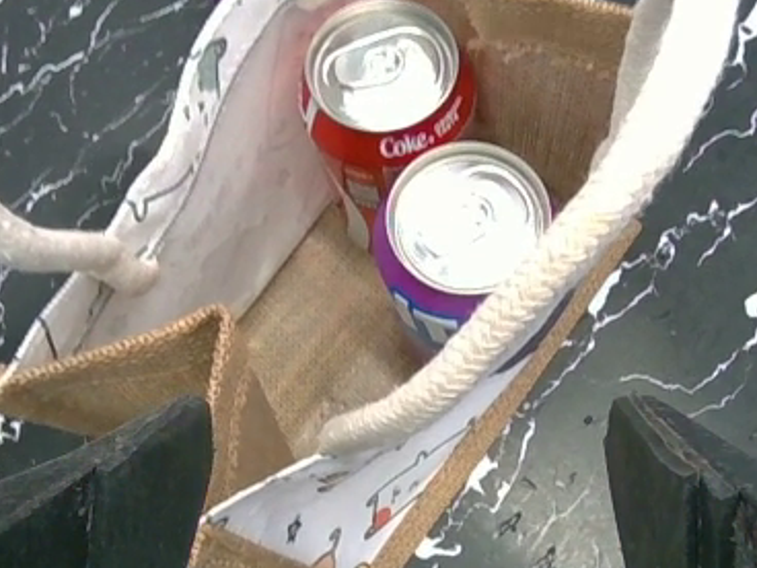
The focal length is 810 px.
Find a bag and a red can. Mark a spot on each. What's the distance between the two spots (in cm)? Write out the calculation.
Bag: pixel (227, 289), depth ≈ 32.6 cm
Red can: pixel (385, 83), depth ≈ 28.1 cm
Offset in the image plane ≈ 9.7 cm
Depth offset = 32.6 - 28.1 = 4.5 cm
Straight-line distance = √(offset in the image plane² + depth offset²) = √(9.7² + 4.5²) = 10.7 cm
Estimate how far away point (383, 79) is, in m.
0.28
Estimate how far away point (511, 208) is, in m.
0.27
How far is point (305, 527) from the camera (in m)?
0.27
